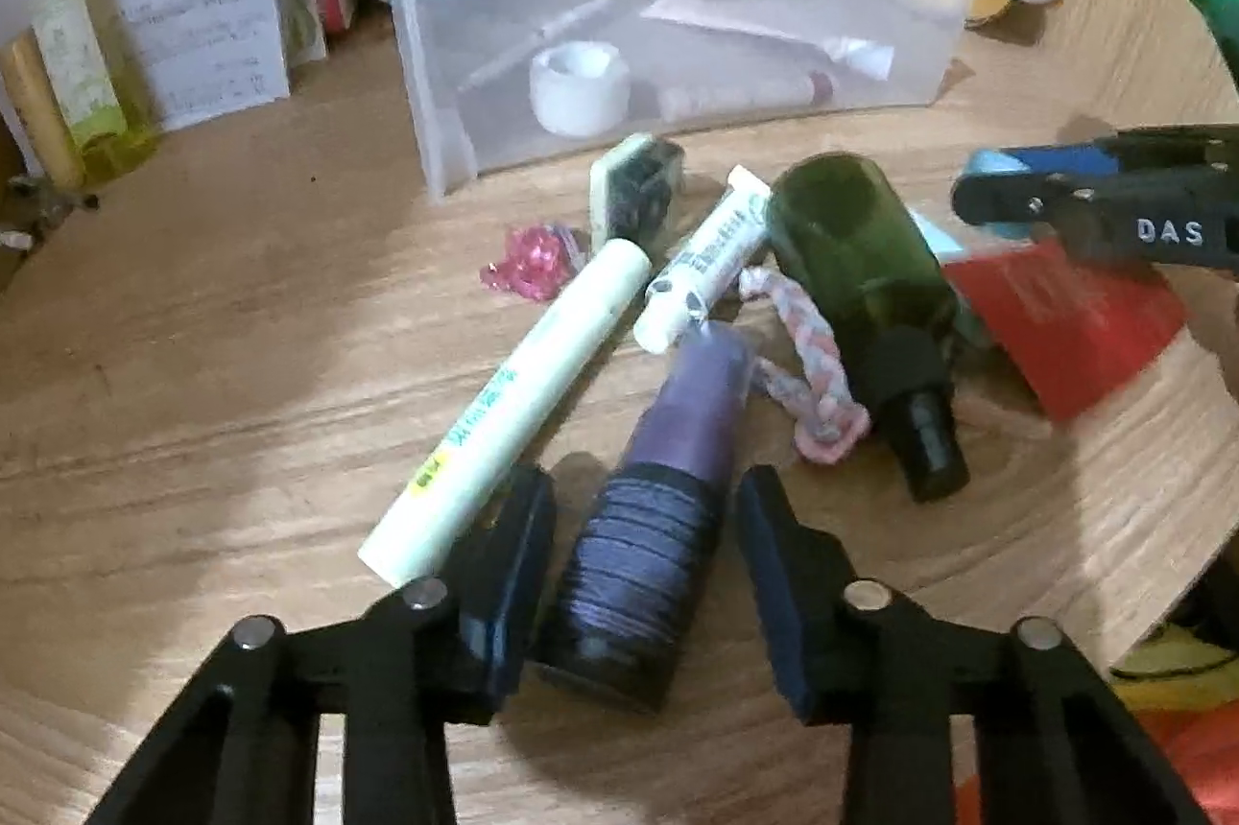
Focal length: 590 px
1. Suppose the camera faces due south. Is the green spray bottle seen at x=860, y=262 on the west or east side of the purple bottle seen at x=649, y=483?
West
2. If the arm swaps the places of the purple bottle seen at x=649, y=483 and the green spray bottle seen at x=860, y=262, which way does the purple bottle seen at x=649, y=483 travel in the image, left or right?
Right
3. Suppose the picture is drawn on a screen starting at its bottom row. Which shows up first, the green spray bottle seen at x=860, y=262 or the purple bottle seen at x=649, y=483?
The purple bottle
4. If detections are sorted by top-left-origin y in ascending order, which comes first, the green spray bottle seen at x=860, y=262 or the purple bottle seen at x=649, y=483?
The green spray bottle
